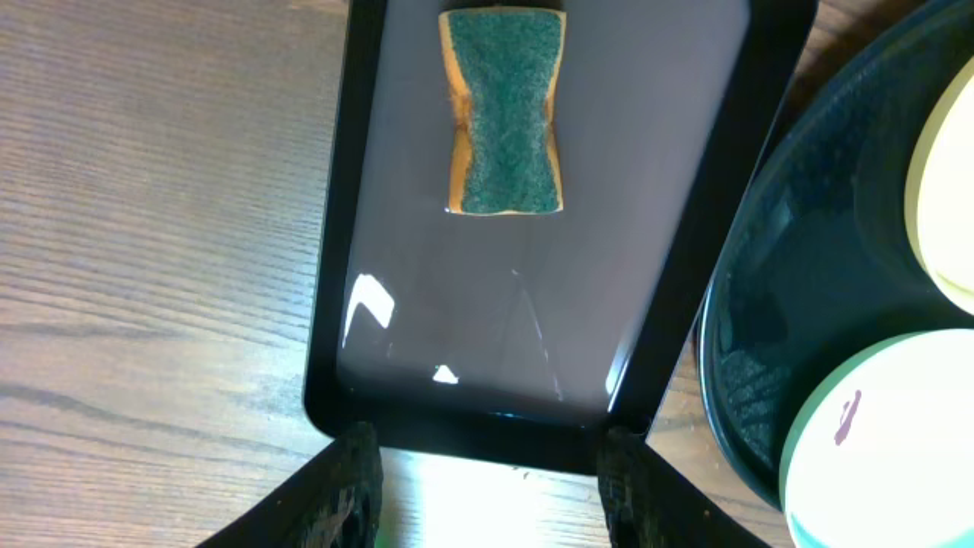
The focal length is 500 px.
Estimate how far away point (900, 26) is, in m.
0.240
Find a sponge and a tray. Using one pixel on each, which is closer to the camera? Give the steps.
Sponge: pixel (502, 40), depth ~ 20.8 cm
Tray: pixel (667, 101), depth ~ 24.9 cm
Depths: 20.8 < 24.9
Closer: sponge
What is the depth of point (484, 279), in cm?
27.5
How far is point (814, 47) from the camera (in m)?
0.247
